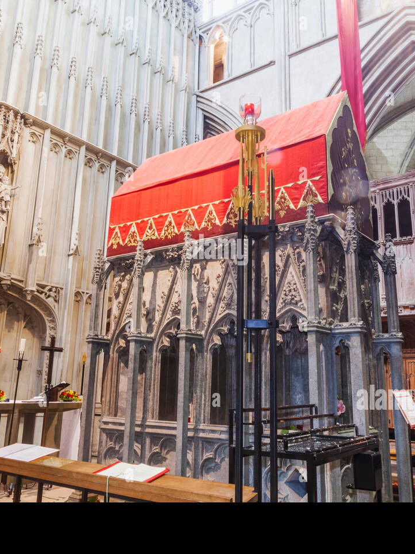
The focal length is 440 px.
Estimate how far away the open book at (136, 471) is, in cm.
211.1
